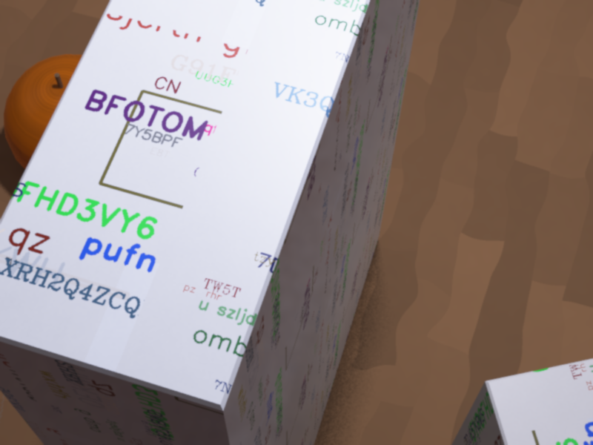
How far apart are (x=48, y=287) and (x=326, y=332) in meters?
0.20

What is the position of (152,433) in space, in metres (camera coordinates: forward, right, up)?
(0.232, -0.032, -0.047)

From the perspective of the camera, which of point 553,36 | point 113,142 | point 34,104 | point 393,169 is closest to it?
point 113,142

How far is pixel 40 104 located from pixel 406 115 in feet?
0.67

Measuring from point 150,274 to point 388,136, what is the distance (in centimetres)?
22.6

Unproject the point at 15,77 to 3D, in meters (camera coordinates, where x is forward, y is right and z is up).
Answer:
(0.607, -0.163, 0.084)

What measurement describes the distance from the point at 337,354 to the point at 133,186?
291 millimetres

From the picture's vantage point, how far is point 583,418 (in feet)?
1.06

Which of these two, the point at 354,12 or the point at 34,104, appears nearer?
the point at 354,12

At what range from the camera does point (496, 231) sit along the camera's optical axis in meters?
0.56

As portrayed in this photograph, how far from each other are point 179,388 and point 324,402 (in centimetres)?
30.5

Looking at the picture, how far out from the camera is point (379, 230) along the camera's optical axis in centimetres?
54.7

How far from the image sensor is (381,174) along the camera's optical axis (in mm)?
444

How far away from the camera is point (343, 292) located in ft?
1.38

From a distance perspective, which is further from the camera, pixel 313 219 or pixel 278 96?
pixel 313 219

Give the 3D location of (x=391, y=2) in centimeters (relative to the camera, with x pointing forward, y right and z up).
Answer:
(29.0, 2.6, 6.1)

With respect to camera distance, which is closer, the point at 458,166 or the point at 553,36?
the point at 458,166

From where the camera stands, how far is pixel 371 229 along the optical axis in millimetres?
484

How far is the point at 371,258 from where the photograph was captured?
0.55 meters

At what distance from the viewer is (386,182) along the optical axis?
1.620 ft

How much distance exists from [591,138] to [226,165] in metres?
0.41

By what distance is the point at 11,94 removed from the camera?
53.7 centimetres

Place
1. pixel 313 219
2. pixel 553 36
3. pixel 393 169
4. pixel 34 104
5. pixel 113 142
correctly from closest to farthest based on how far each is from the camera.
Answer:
pixel 113 142 → pixel 313 219 → pixel 34 104 → pixel 393 169 → pixel 553 36
